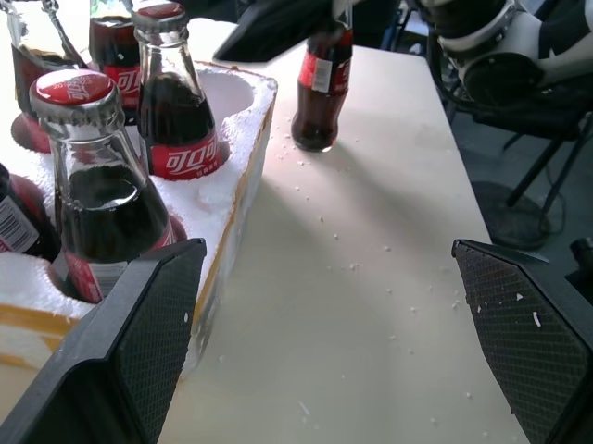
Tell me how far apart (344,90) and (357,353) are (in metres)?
0.263

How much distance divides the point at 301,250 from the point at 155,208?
0.564ft

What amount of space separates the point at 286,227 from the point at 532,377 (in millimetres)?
273

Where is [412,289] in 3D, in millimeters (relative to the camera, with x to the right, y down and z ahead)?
(97, 56, 308)

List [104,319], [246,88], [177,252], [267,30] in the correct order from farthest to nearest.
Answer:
[246,88] > [267,30] > [177,252] > [104,319]

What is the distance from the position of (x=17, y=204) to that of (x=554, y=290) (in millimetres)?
218

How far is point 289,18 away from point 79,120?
14.3cm

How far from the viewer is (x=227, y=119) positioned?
26.7 centimetres

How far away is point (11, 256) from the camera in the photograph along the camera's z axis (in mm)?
167

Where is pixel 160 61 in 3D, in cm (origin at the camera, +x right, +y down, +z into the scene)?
(-7.2, -8.6, 19.3)

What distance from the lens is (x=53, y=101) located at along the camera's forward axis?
0.118 meters

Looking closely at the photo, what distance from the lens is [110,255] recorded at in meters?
0.154

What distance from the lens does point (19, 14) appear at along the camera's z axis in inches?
7.49

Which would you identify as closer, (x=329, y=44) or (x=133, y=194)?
(x=133, y=194)

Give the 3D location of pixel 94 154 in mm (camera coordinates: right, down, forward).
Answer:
(-74, -25, 133)

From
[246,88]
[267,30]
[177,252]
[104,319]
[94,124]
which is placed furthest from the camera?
[246,88]

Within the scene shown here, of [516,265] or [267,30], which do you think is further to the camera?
[267,30]

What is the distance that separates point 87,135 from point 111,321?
0.090 metres

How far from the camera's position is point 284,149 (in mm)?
420

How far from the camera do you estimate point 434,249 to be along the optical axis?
13.56 inches

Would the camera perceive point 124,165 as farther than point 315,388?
No

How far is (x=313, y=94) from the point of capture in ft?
1.240

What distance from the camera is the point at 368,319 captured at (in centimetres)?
28.1
